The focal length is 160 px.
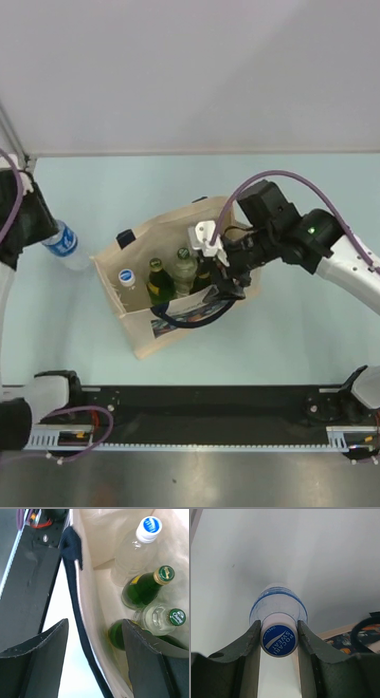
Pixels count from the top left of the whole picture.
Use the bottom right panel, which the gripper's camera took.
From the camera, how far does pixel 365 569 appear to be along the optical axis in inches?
18.22

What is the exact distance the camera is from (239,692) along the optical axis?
69 millimetres

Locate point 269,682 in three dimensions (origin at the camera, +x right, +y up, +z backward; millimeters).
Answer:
(-40, -204, -418)

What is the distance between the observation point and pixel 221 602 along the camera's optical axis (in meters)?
0.39

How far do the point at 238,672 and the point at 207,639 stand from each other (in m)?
0.37

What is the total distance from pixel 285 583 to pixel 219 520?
219mm

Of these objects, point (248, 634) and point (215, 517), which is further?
point (215, 517)

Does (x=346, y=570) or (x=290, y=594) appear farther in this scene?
(x=346, y=570)

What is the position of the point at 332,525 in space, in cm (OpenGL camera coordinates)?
(12.8, 21.2, -44.3)

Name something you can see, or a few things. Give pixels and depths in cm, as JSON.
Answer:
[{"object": "blue Pocari Sweat cap", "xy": [279, 640], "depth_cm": 12.6}]

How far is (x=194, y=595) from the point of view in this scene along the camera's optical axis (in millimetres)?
381

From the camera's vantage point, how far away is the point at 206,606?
0.39m

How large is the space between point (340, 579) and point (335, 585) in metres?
0.02

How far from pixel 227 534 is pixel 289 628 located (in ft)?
1.17

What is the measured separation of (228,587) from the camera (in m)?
0.40

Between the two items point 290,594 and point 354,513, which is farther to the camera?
point 354,513

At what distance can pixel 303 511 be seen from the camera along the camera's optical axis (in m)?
0.43

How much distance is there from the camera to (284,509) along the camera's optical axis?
418 millimetres
